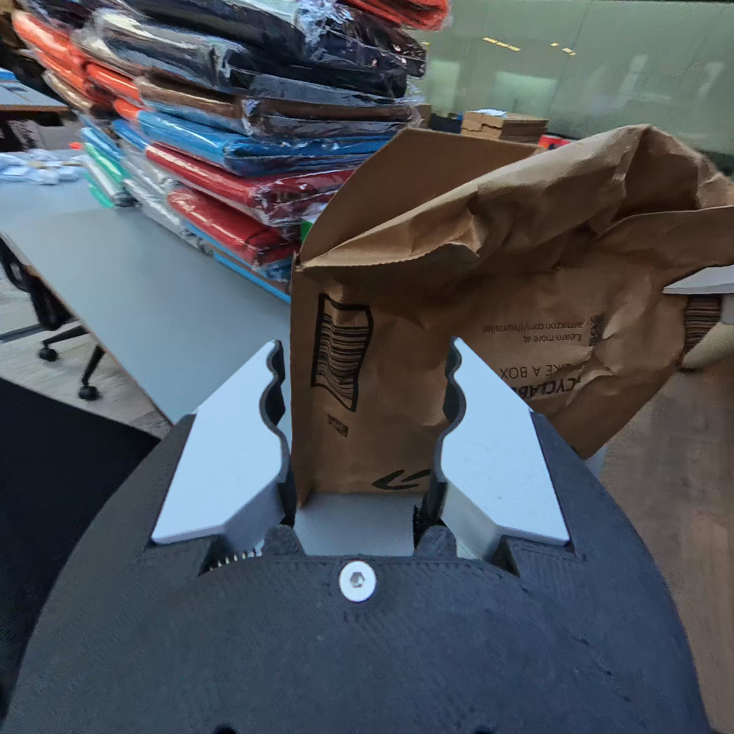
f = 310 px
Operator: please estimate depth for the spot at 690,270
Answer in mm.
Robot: Roughly 244 mm
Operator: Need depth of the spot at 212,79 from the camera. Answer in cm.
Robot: Roughly 31.8 cm
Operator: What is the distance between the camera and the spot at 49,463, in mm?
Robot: Roughly 262 mm
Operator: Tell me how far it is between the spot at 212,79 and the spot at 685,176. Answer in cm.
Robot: Roughly 41.7 cm
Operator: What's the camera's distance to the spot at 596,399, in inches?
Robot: Roughly 10.4 in
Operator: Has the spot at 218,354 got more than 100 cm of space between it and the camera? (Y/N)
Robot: N
